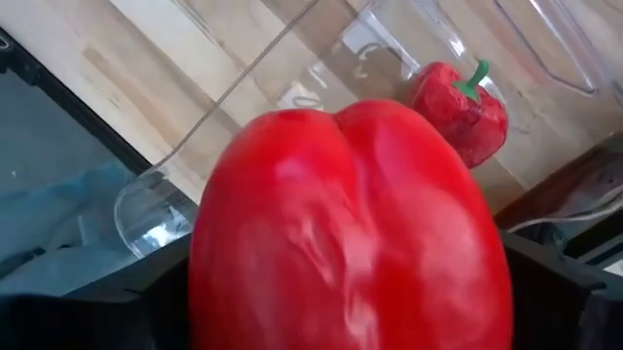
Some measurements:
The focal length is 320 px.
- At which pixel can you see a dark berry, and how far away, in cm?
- I'd need a view that shows the dark berry, and this one doesn't.
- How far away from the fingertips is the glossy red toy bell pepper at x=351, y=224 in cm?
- ~4.6 cm
